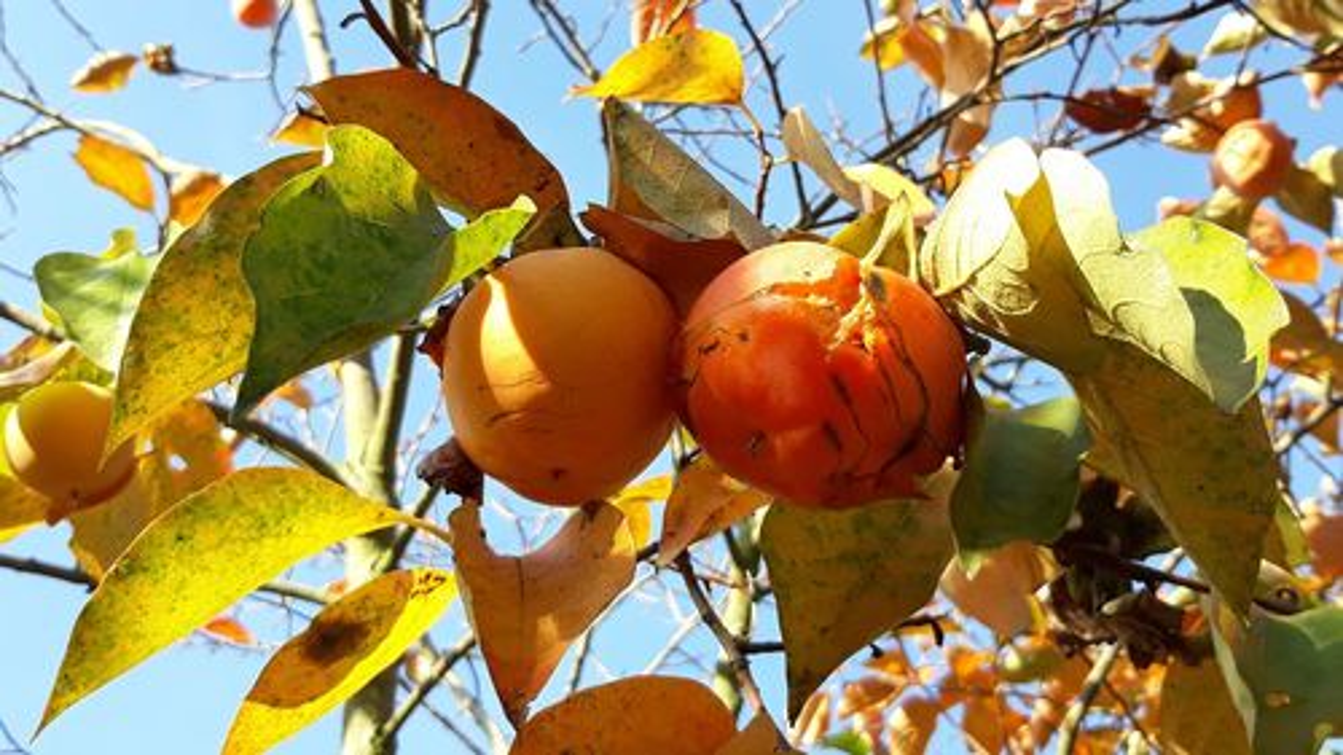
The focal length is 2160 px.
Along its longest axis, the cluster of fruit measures twelve centimetres.
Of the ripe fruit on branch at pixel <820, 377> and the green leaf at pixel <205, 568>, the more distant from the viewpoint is the green leaf.
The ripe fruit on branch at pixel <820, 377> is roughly seven centimetres across.
